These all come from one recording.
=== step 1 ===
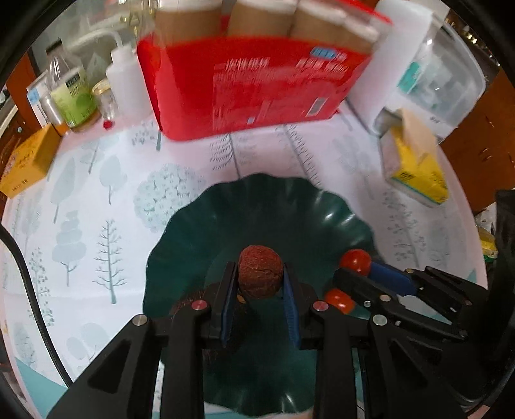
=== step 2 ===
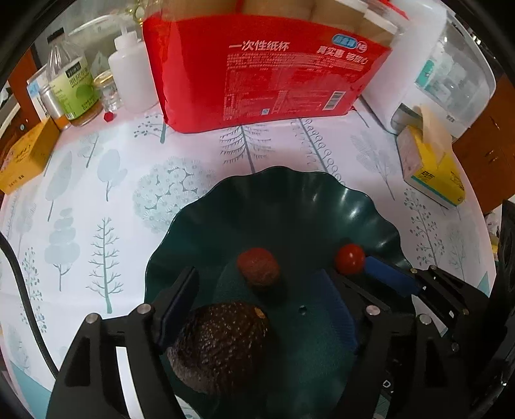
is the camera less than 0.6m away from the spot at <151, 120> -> Yes
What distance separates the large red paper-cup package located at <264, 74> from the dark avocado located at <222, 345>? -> 0.217m
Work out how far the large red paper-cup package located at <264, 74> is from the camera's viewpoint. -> About 0.155m from the camera.
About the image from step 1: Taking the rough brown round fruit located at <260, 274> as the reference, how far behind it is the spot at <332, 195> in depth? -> The spot at <332, 195> is 0.100m farther back.
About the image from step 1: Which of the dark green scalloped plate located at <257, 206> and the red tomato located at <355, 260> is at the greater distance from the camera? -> The dark green scalloped plate is more distant.
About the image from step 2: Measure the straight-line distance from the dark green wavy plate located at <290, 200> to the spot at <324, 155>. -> Approximately 0.094m.
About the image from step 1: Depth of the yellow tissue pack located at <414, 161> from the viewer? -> Looks like 0.217m.
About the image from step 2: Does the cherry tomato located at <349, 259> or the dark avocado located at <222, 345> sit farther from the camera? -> The cherry tomato, I'd say.
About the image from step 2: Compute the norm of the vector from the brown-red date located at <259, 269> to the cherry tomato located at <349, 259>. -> Looks like 0.077m.
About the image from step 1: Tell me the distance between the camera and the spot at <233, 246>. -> Close to 0.190m.
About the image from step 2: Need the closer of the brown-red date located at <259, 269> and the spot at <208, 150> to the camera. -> Going with the brown-red date located at <259, 269>.
